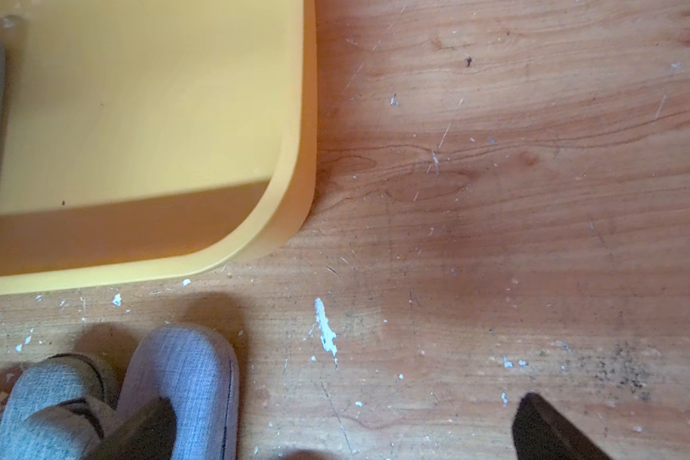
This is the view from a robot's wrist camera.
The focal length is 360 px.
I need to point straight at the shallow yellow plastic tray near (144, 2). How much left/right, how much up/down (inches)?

6.3 inches left and 3.9 inches up

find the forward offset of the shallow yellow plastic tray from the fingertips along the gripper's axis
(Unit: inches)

9.9 inches

